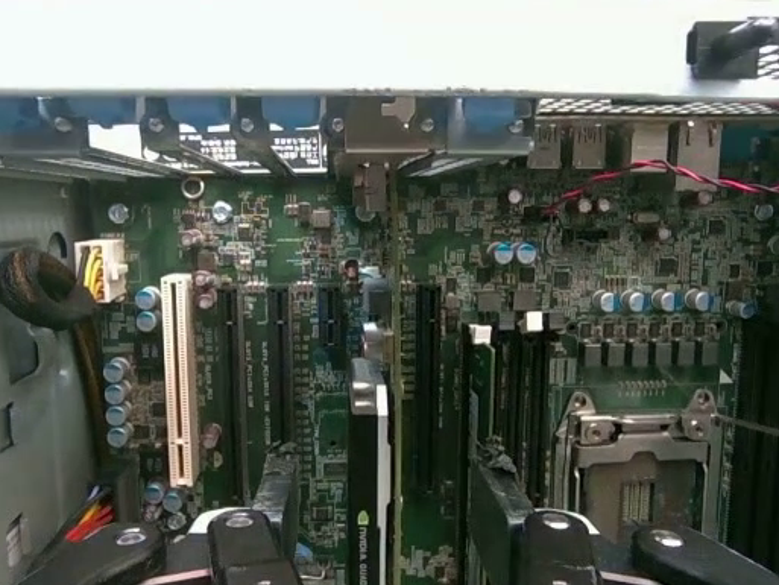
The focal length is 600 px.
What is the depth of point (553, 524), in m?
0.102
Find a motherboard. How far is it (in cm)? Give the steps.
Position in the image: (548, 335)
Opposite edges: (110, 428), (742, 344)
Size in the image = sqrt((742 - 110)^2 + (428 - 344)^2) = 638 px
Actual size: about 27.4 cm
Depth = focal length * actual size / size in the image = 600 * 27.4 / 638 = 25.8 cm
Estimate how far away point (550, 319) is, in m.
0.236
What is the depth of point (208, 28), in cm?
9.3
